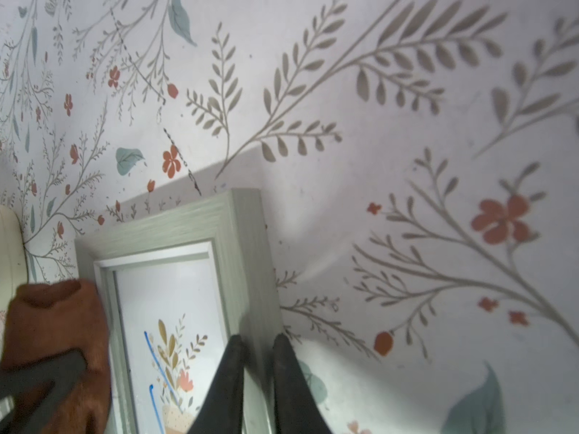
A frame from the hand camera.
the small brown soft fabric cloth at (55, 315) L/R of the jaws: left
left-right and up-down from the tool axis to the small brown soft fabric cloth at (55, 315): left by 11.4 centimeters, down by 2.0 centimeters
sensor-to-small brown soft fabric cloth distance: 13.5 centimeters
